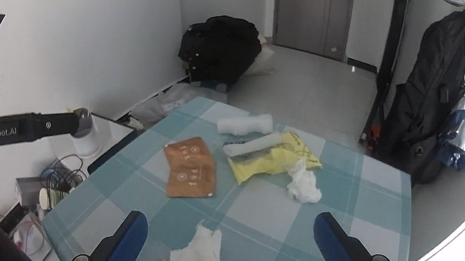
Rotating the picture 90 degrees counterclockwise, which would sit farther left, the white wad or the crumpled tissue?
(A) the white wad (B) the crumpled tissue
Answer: (A)
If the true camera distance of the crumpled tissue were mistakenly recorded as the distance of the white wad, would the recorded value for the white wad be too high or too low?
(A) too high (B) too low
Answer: (B)
